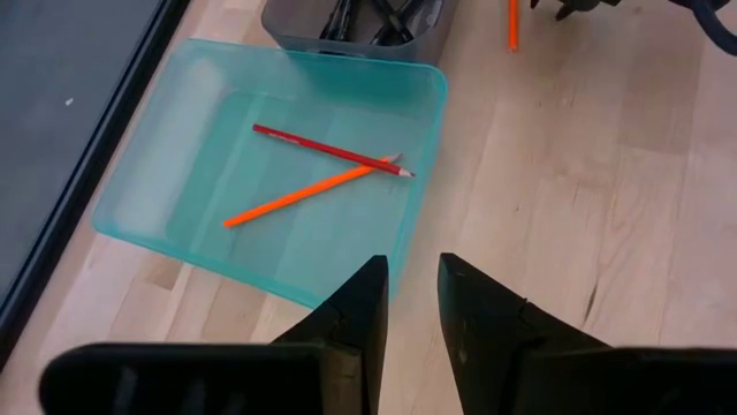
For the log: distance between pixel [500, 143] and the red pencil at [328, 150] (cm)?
~14.9 cm.
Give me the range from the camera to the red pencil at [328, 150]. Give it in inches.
~13.3 in.
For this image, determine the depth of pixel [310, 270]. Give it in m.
~0.316 m.
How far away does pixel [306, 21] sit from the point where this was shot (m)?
~0.375 m.
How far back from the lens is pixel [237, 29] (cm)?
~41.6 cm.
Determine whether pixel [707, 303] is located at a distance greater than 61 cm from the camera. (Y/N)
N.
